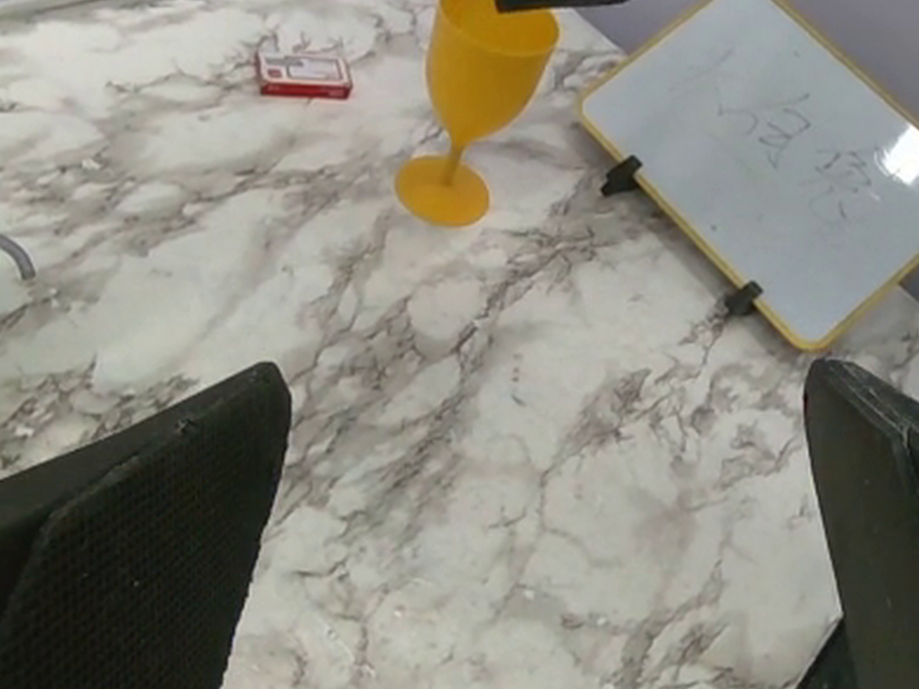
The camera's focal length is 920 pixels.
To place the whiteboard @ (814, 194) at the small red box @ (304, 71), the robot would have to move it horizontally to the left in the image.
For the whiteboard @ (814, 194) versus the small red box @ (304, 71) in the camera frame, the vertical direction is down.
